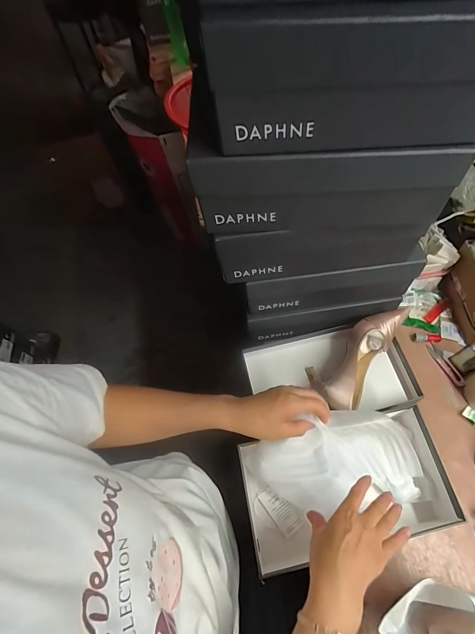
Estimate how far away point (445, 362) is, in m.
0.618
